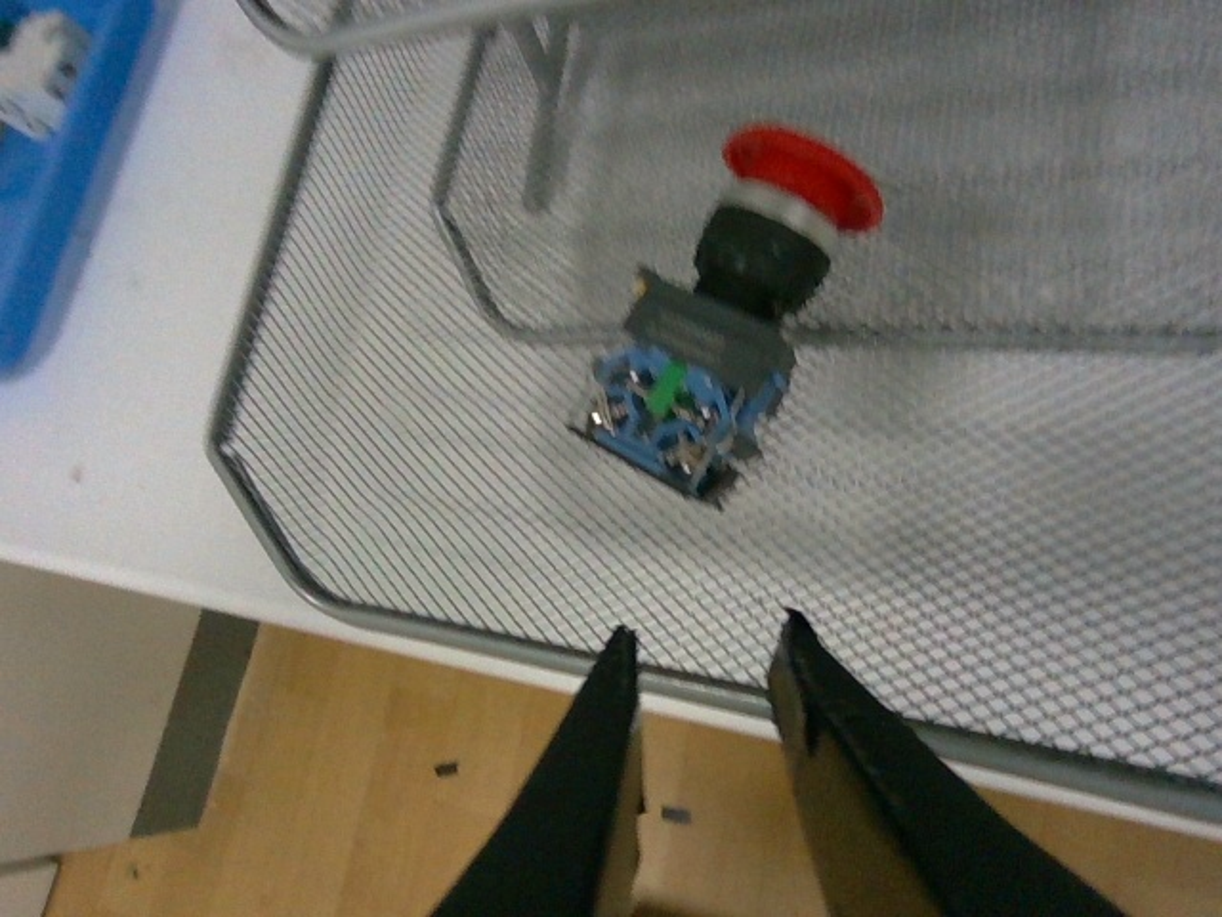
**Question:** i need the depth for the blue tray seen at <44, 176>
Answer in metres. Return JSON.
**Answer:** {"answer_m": 0.447}

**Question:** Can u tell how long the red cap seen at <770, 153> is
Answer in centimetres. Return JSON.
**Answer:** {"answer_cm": 3.7}

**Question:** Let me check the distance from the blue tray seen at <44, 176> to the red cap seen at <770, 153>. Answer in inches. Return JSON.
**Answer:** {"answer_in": 18.9}

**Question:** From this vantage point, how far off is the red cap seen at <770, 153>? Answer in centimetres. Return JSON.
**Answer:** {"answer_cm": 16.1}

